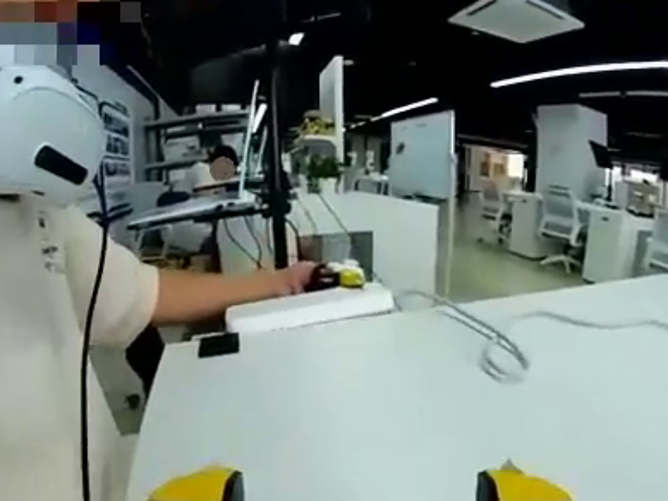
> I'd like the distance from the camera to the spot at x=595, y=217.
111.8 in.
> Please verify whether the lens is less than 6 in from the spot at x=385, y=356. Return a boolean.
False
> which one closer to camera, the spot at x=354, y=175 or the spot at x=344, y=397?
The spot at x=344, y=397.
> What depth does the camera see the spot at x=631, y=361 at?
12.2 in.
